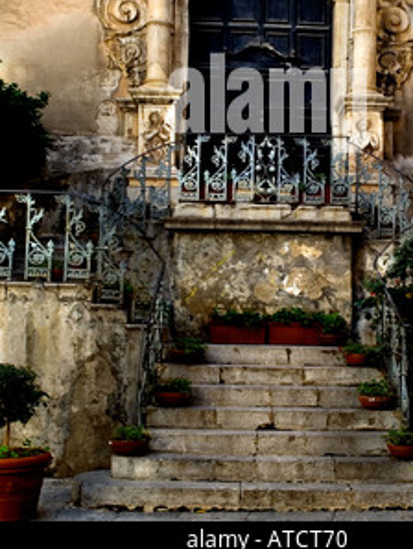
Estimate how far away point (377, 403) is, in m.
11.500
